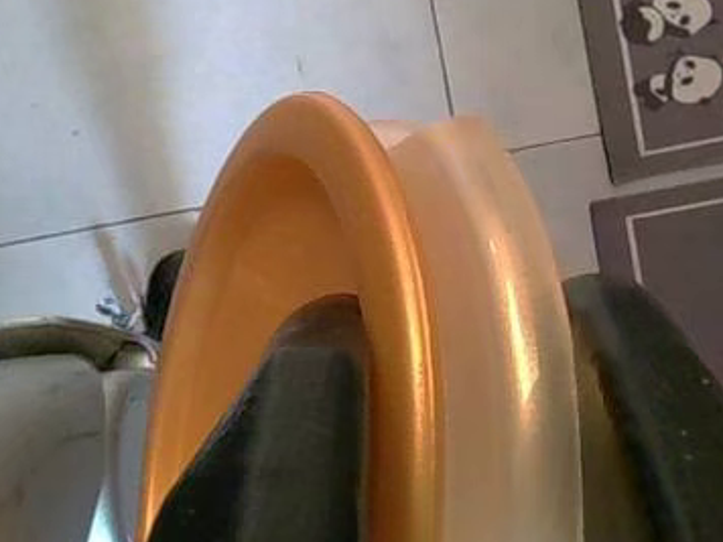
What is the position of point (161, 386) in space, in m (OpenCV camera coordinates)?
(-0.048, 0.028, 0.201)

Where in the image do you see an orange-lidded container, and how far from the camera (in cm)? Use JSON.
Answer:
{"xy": [397, 392], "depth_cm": 7.7}

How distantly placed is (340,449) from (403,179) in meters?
0.04

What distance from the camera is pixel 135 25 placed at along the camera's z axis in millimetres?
604

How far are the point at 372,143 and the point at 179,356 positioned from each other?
11.4 cm

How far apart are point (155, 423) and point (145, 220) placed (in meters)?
0.45

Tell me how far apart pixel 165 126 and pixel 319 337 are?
22.17 inches

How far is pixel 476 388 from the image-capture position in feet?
0.26

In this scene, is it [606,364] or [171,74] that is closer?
[606,364]

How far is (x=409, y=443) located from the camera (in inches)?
2.95

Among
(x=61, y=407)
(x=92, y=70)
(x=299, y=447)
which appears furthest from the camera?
(x=92, y=70)

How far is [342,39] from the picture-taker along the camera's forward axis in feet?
2.02

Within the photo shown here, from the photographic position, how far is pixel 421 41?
0.62 metres

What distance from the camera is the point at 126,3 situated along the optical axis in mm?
602

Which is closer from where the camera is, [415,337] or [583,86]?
[415,337]

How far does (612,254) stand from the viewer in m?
0.64

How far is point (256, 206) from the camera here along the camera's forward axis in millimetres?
168

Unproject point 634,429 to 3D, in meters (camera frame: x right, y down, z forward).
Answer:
(0.022, 0.013, 0.067)
